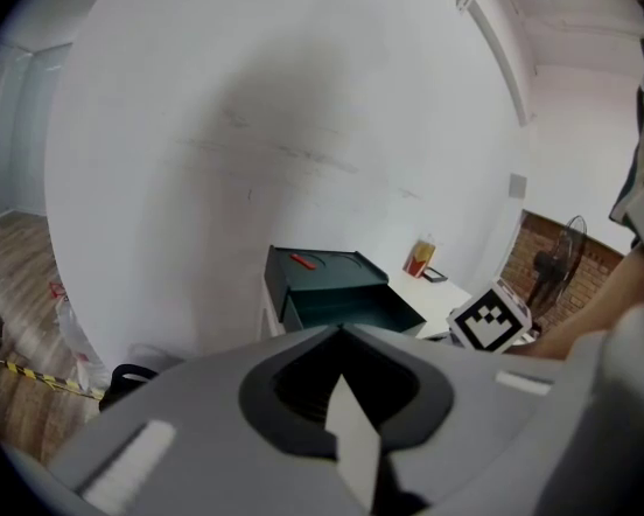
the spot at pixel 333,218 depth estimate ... 44 centimeters
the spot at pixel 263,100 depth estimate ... 25 centimeters
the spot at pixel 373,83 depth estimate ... 30 centimeters
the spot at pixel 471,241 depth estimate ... 92 centimeters
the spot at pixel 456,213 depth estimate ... 68 centimeters
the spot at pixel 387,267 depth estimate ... 63 centimeters
